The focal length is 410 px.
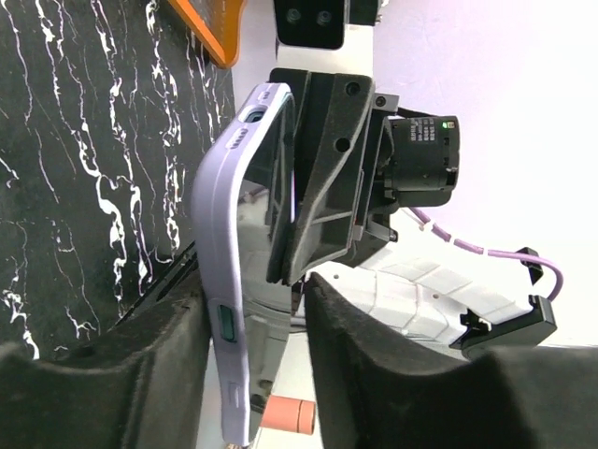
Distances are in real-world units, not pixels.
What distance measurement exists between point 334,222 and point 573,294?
2.287 ft

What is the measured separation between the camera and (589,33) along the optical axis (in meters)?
0.583

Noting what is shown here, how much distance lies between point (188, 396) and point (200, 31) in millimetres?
470

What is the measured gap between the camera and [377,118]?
0.243 meters

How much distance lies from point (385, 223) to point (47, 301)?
0.285m

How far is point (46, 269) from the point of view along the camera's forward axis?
273mm

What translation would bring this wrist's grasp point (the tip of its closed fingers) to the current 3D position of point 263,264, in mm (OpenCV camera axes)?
(1, -3, 12)

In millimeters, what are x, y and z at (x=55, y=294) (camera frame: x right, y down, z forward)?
(-180, 51, 282)

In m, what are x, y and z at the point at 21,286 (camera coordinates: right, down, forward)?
(-0.184, 0.041, 0.251)

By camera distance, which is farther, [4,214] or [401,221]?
[401,221]

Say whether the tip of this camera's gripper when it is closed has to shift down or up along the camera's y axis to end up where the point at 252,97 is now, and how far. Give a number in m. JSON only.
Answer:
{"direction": "up", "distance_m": 0.060}

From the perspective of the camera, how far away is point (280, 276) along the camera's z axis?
179mm

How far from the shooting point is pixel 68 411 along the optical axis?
43mm

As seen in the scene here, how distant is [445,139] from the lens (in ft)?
0.979

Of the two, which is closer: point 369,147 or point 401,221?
point 369,147

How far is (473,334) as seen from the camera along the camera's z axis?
0.475 meters

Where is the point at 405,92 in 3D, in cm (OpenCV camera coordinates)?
(16.4, -20.7, 65.0)

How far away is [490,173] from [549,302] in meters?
0.301

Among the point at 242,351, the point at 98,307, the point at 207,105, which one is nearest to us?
the point at 242,351

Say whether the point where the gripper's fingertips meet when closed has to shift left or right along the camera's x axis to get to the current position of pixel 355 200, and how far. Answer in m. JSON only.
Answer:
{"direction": "right", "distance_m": 0.048}

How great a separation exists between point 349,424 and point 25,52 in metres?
0.298

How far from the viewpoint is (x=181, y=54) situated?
1.550 feet

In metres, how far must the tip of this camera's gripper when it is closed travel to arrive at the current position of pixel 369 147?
0.131

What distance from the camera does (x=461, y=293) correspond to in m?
0.435

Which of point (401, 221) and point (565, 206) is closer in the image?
point (401, 221)

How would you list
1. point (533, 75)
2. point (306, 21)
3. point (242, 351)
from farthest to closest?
point (533, 75) → point (306, 21) → point (242, 351)
